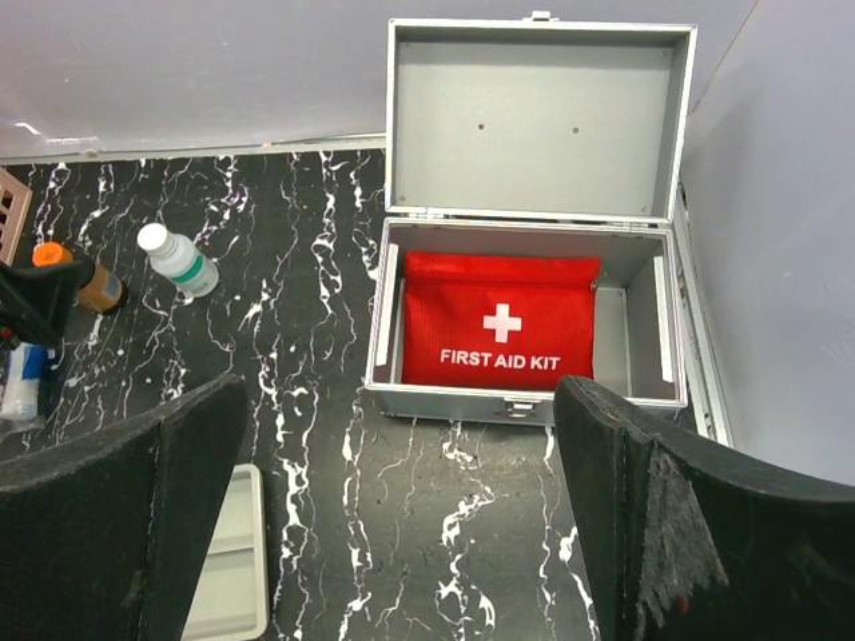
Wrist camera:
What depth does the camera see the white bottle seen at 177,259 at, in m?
0.520 metres

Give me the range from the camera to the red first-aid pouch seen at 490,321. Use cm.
50.5 centimetres

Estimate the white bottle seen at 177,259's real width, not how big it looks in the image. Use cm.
4.3 centimetres

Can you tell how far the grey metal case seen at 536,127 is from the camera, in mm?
477 millimetres

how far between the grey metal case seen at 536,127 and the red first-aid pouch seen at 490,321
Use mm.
183 millimetres

